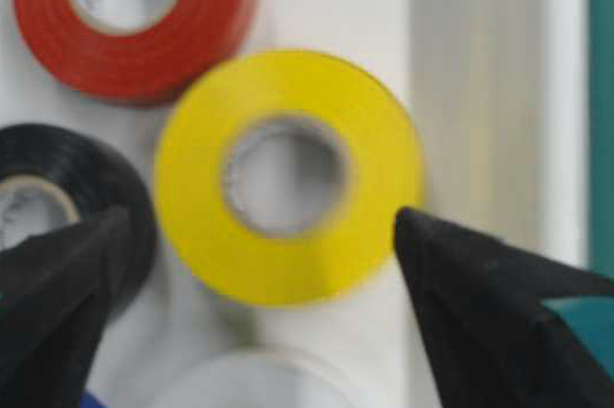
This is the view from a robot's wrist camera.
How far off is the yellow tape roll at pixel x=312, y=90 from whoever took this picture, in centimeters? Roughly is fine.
The depth is 20 cm.

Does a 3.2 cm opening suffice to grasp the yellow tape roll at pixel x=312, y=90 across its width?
No.

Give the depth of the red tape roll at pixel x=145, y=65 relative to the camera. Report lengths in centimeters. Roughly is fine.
Estimated at 21 cm.

